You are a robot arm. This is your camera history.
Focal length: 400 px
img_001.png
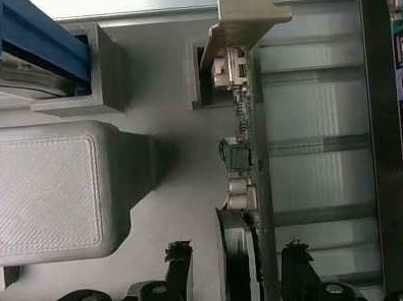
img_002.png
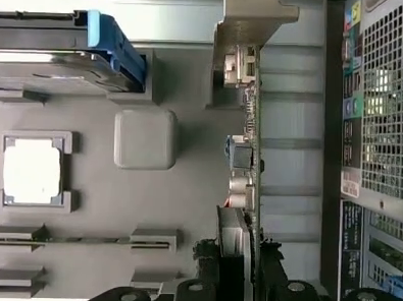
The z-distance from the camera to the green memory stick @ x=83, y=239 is 322 mm.
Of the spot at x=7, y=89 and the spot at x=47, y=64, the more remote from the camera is the spot at x=7, y=89.
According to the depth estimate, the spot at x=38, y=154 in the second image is 313 mm from the camera.
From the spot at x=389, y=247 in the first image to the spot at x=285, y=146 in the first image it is 77 mm.
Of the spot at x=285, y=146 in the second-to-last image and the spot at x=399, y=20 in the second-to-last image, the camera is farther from the spot at x=285, y=146 in the second-to-last image.
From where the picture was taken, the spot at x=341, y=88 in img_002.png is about 312 mm away.
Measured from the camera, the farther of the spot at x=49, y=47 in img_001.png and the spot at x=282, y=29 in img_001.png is the spot at x=282, y=29 in img_001.png.
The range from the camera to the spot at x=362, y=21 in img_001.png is 207 mm.
